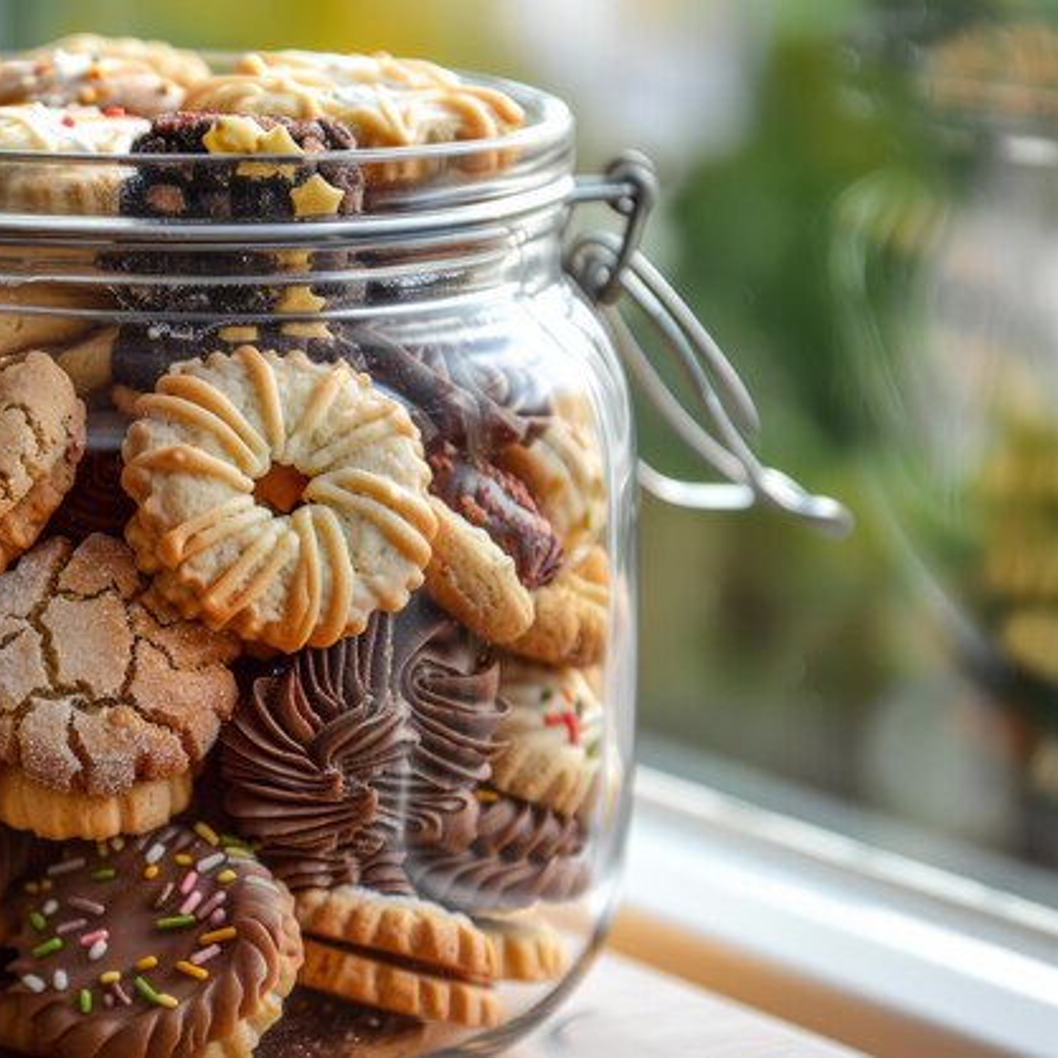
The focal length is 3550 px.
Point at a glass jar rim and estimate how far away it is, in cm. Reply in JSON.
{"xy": [407, 214], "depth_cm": 50.8}
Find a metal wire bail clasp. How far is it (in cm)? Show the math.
Pixel: (693, 359)
Edge pixels: (582, 181), (825, 531)
Apparent span = √((825 - 582)² + (531 - 181)²) = 426 px
Actual span ≈ 6.9 cm
Depth = focal length × actual span / apparent span = 3550 × 6.9 / 426 = 57.5 cm
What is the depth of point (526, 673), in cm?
52.6
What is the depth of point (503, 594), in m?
0.508
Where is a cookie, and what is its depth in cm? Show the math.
Pixel: (374, 115)
Edge pixels: (194, 87), (513, 130)
Apparent span = √((513 - 194)² + (130 - 87)²) = 322 px
Actual span ≈ 4.8 cm
Depth = focal length × actual span / apparent span = 3550 × 4.8 / 322 = 52.9 cm
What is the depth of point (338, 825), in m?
0.505
